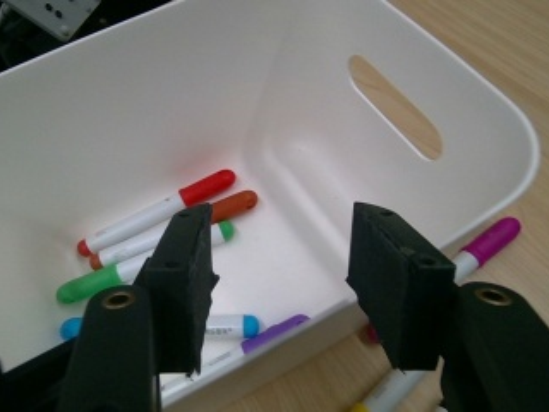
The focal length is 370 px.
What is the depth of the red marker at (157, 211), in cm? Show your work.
Actual span ≈ 13.3 cm
Endpoints: (79, 251), (234, 174)
Span in the image = √((234 − 79)² + (251 − 174)²) = 173 px
Distance = focal length × actual span ÷ span in the image = 370 × 13.3 ÷ 173 = 28.4 cm
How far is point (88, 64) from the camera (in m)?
0.20
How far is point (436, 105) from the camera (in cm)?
17.9
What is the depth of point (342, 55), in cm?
22.9
